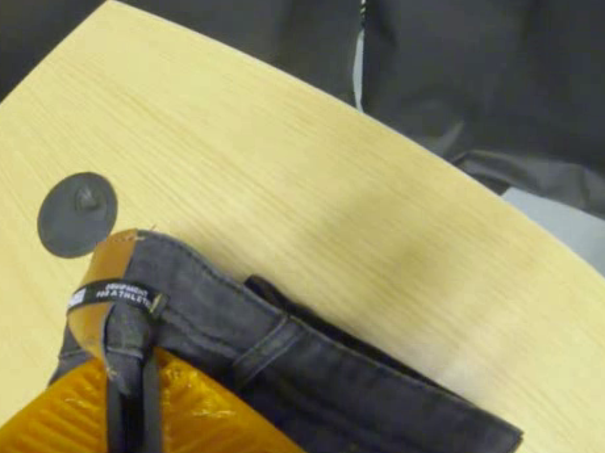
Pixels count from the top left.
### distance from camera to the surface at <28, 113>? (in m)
0.240 m

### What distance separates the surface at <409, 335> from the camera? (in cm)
17.4 cm

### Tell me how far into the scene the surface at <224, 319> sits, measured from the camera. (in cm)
15.2 cm

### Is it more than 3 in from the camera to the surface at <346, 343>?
yes

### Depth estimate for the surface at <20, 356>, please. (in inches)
7.4 in

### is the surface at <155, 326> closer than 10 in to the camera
yes

